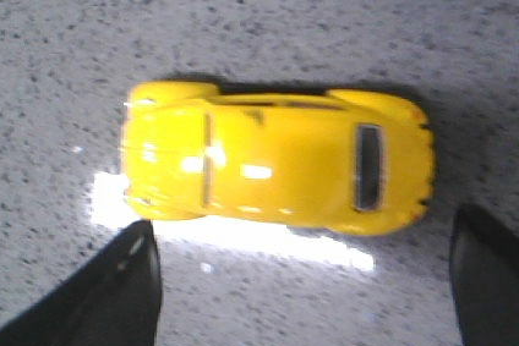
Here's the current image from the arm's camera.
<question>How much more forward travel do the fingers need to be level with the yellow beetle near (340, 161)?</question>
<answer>Approximately 6.3 centimeters.</answer>
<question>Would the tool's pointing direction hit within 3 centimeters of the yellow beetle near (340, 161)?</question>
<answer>Yes.</answer>
